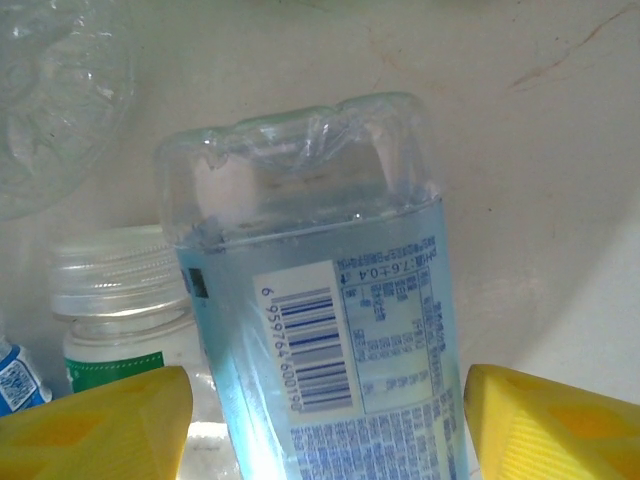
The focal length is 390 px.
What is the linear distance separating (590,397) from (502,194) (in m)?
0.07

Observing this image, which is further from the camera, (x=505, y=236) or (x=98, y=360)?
(x=505, y=236)

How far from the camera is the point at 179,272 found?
0.10 m

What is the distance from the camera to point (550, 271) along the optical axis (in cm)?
12.7

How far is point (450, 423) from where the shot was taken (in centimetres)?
8.2

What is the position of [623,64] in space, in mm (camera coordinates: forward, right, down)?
(110, 86, -50)

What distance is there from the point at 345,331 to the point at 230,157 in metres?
0.04

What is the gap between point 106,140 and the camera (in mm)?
120

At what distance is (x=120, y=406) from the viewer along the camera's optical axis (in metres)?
0.07

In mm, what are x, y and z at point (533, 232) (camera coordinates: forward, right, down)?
(124, 67, -2)

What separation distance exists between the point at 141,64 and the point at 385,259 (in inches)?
3.73

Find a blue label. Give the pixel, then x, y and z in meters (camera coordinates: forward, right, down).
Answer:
(310,300), at (0.070, -0.002, 0.011)

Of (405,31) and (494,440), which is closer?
(494,440)

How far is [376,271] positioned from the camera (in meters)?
0.07

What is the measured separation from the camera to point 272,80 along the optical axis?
114 mm

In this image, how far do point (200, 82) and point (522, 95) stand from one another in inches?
3.70

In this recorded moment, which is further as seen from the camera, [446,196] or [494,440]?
[446,196]

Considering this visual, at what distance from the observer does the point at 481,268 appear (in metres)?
0.13
